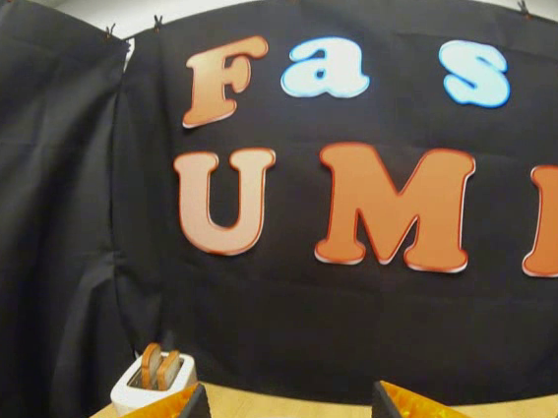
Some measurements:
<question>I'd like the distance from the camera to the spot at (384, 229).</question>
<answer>Roughly 713 millimeters from the viewpoint.</answer>
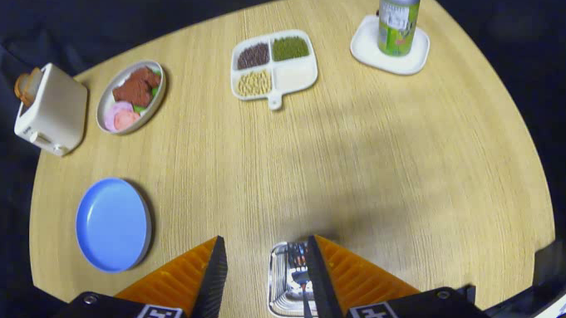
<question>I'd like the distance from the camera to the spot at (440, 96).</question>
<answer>Roughly 371 millimeters from the viewpoint.</answer>
